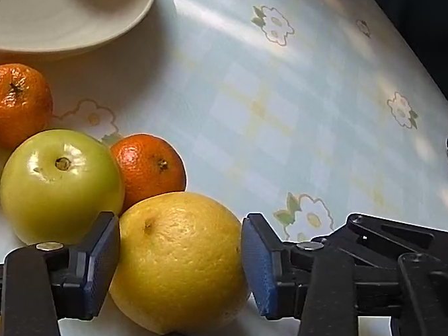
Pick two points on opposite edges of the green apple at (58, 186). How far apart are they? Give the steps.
True size: about 4.4 cm
Opposite edges: (6, 216), (112, 157)
Size in the image = sqrt((112 - 6)^2 + (216 - 157)^2) = 121 px
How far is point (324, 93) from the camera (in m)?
0.364
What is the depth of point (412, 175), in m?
0.366
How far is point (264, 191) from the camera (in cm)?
27.1
